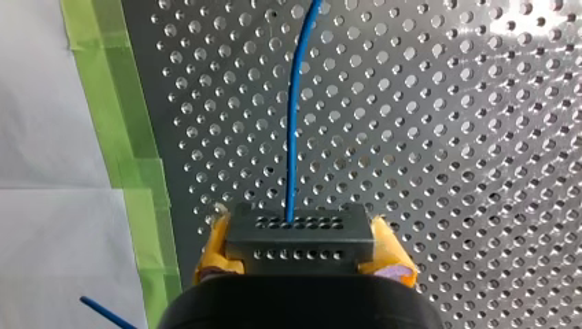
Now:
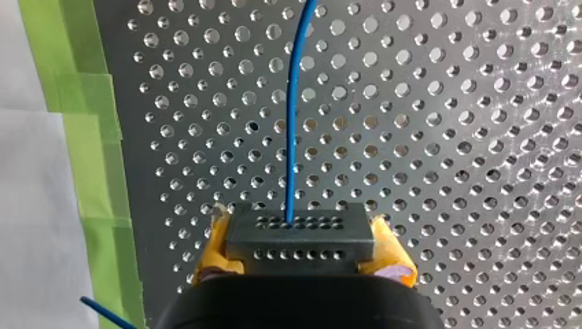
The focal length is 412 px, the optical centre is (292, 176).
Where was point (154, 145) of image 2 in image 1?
[195, 209]
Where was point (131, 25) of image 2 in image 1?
[175, 121]
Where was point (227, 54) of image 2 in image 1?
[250, 138]
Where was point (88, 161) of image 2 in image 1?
[143, 224]
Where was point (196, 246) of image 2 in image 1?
hidden
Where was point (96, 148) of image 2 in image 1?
[150, 214]
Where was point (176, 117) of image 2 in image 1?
[212, 187]
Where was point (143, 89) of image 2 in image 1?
[186, 168]
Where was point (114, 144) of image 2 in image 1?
[164, 210]
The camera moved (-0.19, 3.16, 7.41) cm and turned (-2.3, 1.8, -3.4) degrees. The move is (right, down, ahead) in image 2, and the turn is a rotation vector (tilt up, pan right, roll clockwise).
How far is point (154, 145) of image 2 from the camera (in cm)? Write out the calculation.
In image 1: (195, 209)
Lens distortion: small
Corrected for the turn = (195, 209) rotated by (2.3, -1.8, 3.4) degrees = (180, 186)
Disparity in y = 186 - 145 = 41 px
Pixels from centre = 186 - 176 = 10 px
Depth = (focal length * move down - pixels from centre * move ahead) / disparity = (412 * 3.16 - 10 * 7.41) / 41 = (1301.92 - 74.1) / 41 = 1227.82 / 41 = 29.9 cm
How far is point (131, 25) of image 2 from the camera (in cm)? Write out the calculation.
In image 1: (175, 121)
Lens distortion: small
Corrected for the turn = (175, 121) rotated by (2.3, -1.8, 3.4) degrees = (164, 96)
Disparity in y = 96 - 25 = 71 px
Pixels from centre = 96 - 176 = -80 px
Depth = (focal length * move down - pixels from centre * move ahead) / disparity = (412 * 3.16 - (-80) * 7.41) / 71 = (1301.92 - (-592.8)) / 71 = 1894.72 / 71 = 26.7 cm
